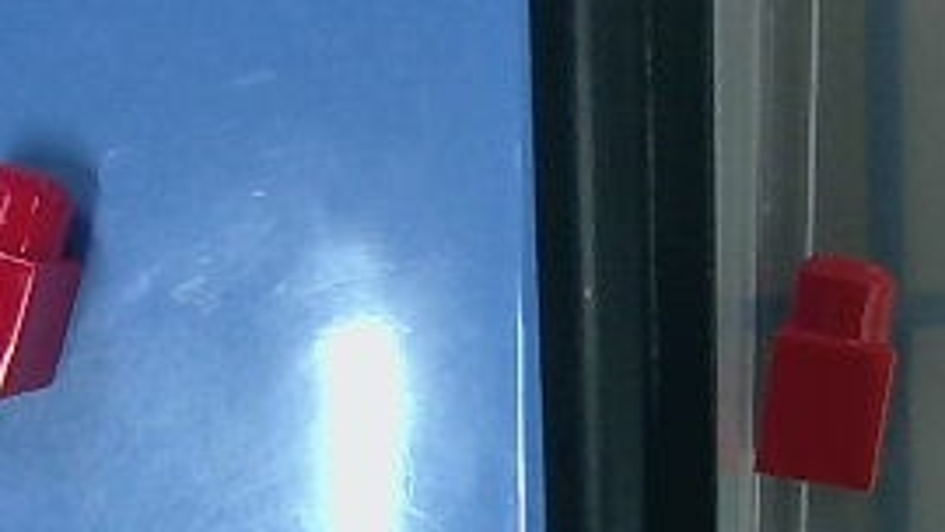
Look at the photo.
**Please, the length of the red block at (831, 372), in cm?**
approx. 5.7cm

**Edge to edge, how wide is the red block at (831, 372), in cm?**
approx. 3.1cm

